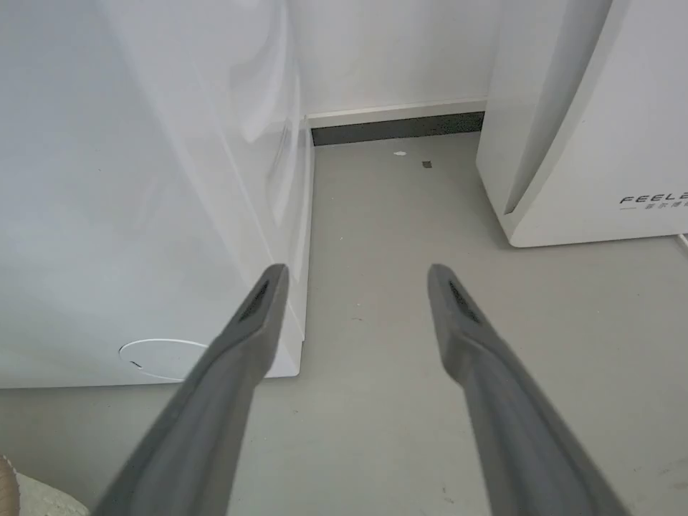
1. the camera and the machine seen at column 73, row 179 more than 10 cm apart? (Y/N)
Y.
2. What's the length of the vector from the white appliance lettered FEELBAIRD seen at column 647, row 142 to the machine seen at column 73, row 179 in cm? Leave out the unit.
50.3
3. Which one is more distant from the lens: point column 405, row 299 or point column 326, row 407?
point column 405, row 299
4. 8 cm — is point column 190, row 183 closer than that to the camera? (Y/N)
N.
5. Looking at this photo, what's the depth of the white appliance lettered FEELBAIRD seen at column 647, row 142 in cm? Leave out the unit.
35.9
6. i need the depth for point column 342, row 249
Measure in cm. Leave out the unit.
56.7
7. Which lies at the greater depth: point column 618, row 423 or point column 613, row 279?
point column 613, row 279
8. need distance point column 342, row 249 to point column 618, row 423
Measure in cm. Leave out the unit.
40.9
